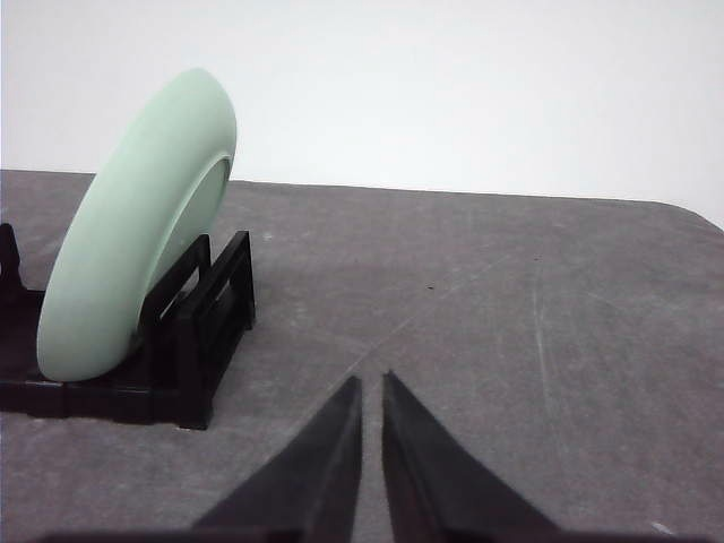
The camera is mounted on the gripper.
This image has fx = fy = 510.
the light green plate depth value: 24 centimetres
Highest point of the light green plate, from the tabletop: 18 centimetres
